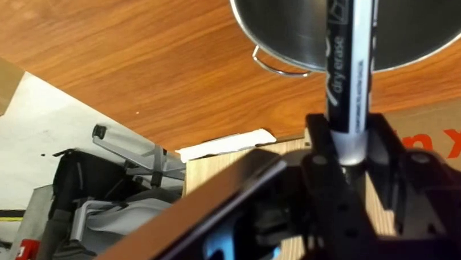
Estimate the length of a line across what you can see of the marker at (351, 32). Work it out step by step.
Physical span ≈ 1.6 cm
Edges: (327, 32), (374, 33)
Span in the image = √((374 - 327)² + (33 - 32)²) = 47 px
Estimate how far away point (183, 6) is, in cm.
26.4
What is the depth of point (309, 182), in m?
0.114
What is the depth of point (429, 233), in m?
0.100
